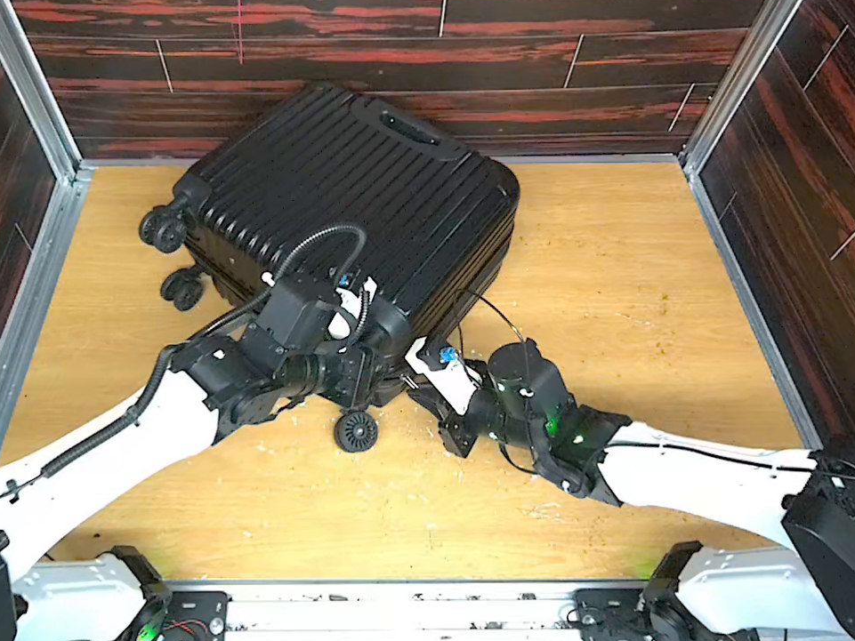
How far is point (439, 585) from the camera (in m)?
0.790
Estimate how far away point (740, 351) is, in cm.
98.2
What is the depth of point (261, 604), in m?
0.780
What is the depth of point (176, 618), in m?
0.745
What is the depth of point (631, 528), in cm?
82.9
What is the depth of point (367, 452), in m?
0.870
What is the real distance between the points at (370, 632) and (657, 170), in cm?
92.0
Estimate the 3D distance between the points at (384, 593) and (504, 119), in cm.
77.1
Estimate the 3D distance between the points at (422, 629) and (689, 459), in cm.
40.2
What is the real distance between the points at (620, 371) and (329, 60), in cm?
65.4
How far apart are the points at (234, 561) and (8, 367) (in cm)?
47.4
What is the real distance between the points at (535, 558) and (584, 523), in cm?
8.1
